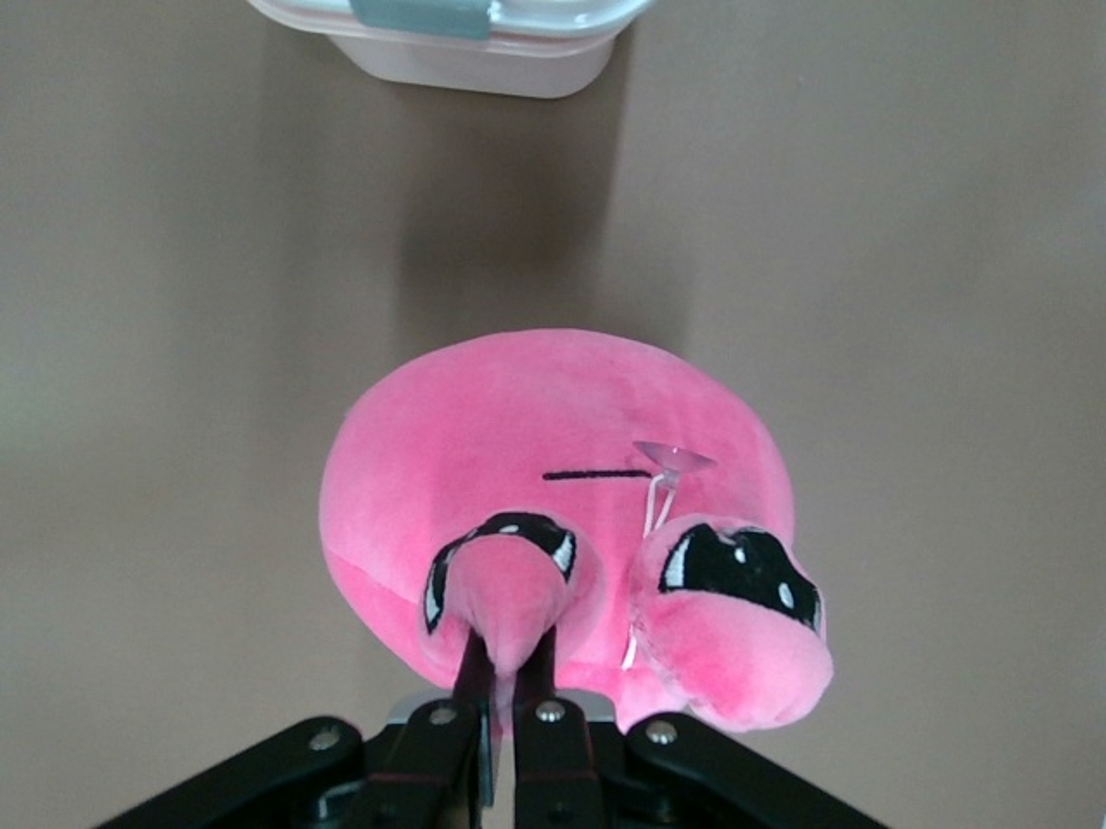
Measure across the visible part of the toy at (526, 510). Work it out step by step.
True span ≈ 16.6 cm
Opposite edges: (327, 469), (800, 568)
Apparent span = √((800 - 327)² + (568 - 469)²) = 483 px
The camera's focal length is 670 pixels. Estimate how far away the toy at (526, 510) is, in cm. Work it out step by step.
Depth = focal length · true span / apparent span = 670 · 16.6 / 483 = 23.0 cm
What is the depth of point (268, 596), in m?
0.517
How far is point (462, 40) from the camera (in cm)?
34.5
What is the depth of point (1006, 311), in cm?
47.9
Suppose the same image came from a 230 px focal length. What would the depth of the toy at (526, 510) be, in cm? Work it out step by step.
Depth = focal length · true span / apparent span = 230 · 16.6 / 483 = 7.9 cm
